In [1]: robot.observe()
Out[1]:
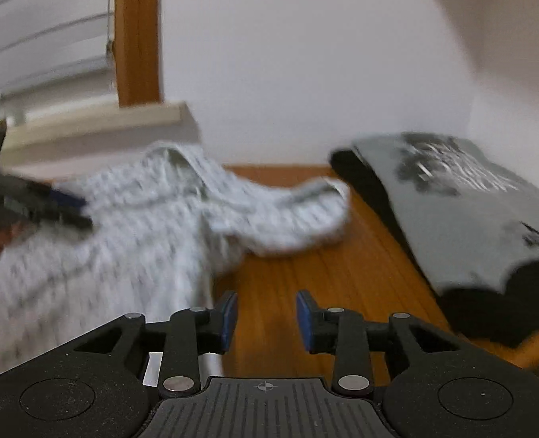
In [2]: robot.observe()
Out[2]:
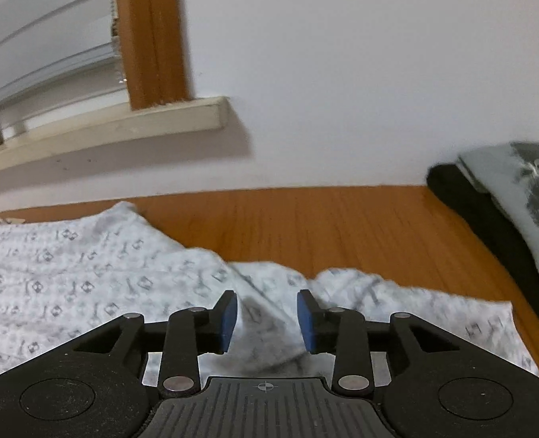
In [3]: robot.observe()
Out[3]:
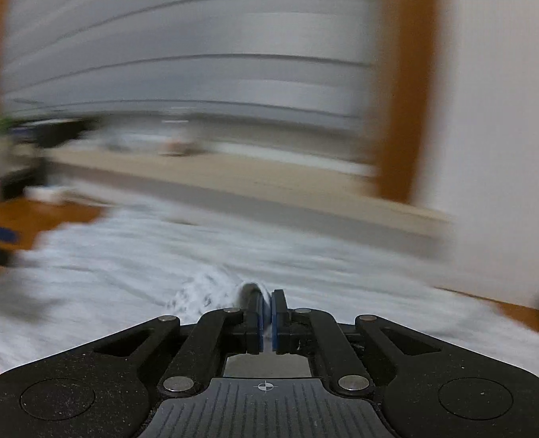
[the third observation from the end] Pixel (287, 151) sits 50 centimetres from the camera.
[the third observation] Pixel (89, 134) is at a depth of 60 centimetres.
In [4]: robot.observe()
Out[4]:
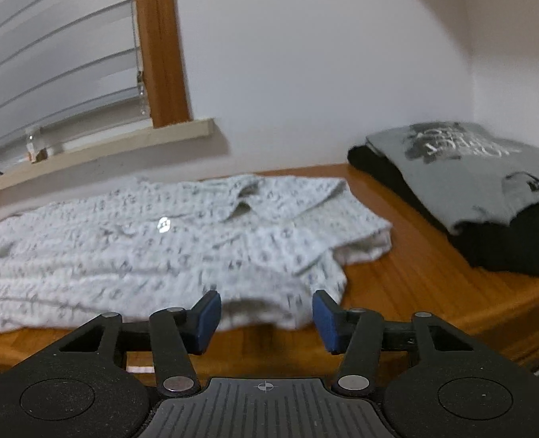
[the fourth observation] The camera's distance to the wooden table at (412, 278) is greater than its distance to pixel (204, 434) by 18 centimetres.
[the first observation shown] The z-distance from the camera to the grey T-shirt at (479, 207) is 28 centimetres.
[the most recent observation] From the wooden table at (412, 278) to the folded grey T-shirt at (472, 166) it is 19 centimetres.
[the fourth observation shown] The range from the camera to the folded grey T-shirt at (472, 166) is 30 centimetres.
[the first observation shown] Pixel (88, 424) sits 4 centimetres from the camera.
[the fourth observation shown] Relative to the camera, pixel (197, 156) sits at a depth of 54 centimetres.
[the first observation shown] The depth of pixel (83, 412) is 4 centimetres.
